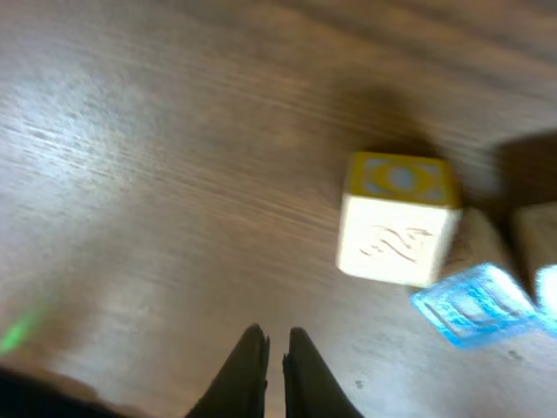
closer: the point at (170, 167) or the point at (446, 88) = The point at (446, 88).
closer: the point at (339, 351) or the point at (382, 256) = The point at (382, 256).
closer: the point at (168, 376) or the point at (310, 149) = The point at (310, 149).
